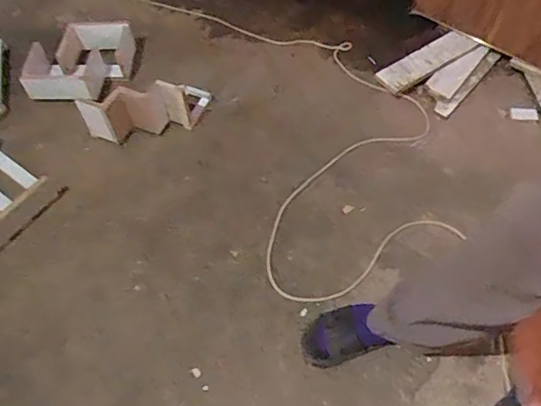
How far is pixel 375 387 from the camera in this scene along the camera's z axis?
1114mm

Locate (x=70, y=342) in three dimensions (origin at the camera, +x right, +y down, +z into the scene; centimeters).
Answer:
(-45.6, 31.7, 114.3)

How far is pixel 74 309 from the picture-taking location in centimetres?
118.3

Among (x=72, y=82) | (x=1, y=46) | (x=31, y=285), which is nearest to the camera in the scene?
(x=31, y=285)

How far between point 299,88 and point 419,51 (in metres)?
0.389

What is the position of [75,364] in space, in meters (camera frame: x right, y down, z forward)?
(-0.437, 0.361, 1.121)

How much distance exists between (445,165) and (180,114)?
778 mm

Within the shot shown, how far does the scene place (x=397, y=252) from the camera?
1267 millimetres

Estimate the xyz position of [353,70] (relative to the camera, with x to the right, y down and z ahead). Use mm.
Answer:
(266, -427, 1613)

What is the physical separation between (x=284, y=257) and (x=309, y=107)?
1.709 ft

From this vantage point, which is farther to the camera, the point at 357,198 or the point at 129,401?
the point at 357,198

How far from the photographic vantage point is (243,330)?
118.7cm

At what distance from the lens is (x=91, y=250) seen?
4.151 ft

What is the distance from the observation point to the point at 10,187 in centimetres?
138.1

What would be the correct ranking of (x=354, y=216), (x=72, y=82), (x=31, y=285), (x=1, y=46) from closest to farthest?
1. (x=31, y=285)
2. (x=354, y=216)
3. (x=72, y=82)
4. (x=1, y=46)

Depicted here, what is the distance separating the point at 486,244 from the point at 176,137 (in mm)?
881

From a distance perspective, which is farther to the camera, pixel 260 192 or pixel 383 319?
pixel 260 192

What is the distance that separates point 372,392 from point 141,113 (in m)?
0.954

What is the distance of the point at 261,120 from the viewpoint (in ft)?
5.062

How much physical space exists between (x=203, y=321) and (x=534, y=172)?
0.961 meters

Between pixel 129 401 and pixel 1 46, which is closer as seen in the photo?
pixel 129 401

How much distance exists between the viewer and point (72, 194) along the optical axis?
134.3 centimetres

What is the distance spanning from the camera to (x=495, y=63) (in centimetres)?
156.9
